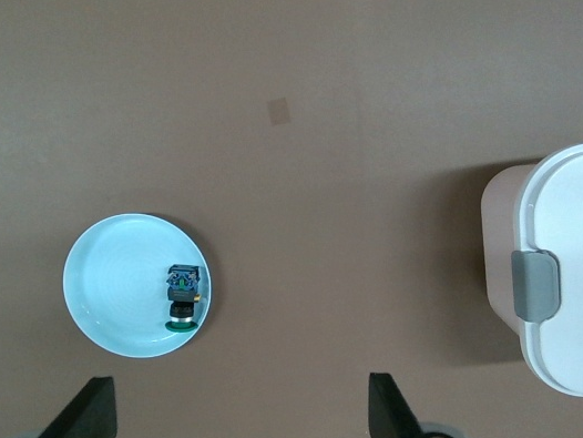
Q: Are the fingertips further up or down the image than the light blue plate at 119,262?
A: In the image, the fingertips appear further down.
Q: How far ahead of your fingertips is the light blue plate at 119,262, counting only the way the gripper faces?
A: 38 centimeters more.
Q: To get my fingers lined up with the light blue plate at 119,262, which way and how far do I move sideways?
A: From here, 18 centimeters to the left.
